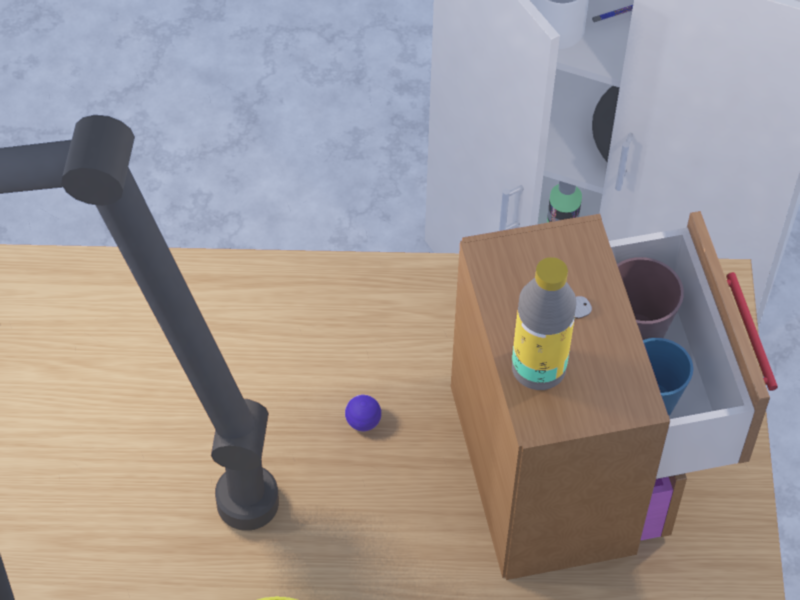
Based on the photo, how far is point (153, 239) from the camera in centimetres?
180.3

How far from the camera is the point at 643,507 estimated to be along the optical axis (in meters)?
2.115

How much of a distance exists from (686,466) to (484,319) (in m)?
0.273

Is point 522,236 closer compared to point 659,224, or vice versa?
point 522,236

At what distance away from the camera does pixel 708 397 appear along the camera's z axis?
214.4cm

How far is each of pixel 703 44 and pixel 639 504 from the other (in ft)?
3.071

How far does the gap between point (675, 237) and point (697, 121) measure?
854 millimetres

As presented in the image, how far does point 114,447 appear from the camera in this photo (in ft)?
7.487

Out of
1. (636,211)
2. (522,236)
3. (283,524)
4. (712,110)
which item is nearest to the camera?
(522,236)

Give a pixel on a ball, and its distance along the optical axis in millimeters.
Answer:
(363, 413), 2265 millimeters

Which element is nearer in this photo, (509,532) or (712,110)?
(509,532)

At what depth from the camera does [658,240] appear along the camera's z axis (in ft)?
7.001

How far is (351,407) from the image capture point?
7.452 feet

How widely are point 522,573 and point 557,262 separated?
0.474 m

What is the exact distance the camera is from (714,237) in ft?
10.377

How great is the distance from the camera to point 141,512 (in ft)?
7.335

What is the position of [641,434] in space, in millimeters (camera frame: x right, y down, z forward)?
(242, 135, 1974)

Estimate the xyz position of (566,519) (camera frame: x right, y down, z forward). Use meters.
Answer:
(0.178, 0.234, 2.099)
